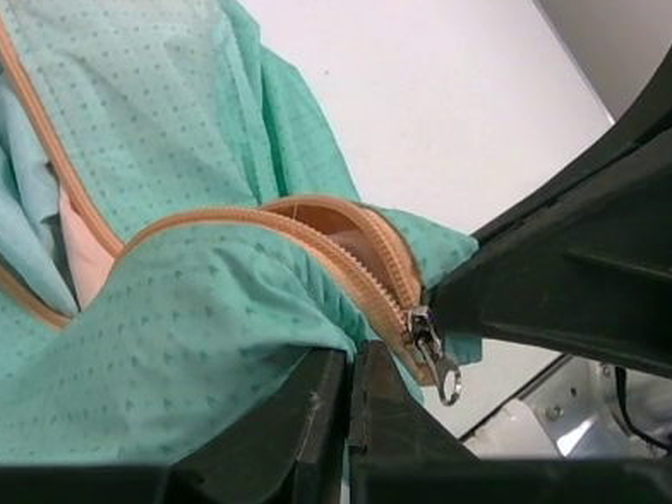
Q1. For this image, determine the depth of pixel <249, 335>. Reply in plain English.
A1. The camera is separated from pixel <249, 335> by 13.8 cm.

Q2. Does the slider at <420, 324> appear closer to the camera than pixel <42, 21> in this picture?
A2. yes

Q3. Give me the depth of pixel <206, 7>. Reply in plain English.
A3. Seen from the camera, pixel <206, 7> lies at a depth of 35.7 cm.

Q4. Work out how far the slider at <420, 324> is from pixel <321, 300>. Reply in plain English.
A4. From the slider at <420, 324> to pixel <321, 300> it is 2.5 cm.

Q5. Is pixel <552, 119> farther from the camera than pixel <242, 33>, or is it the other way around? Reply in plain English.
A5. Depth comparison of pixel <552, 119> and pixel <242, 33>: the farther is pixel <552, 119>.

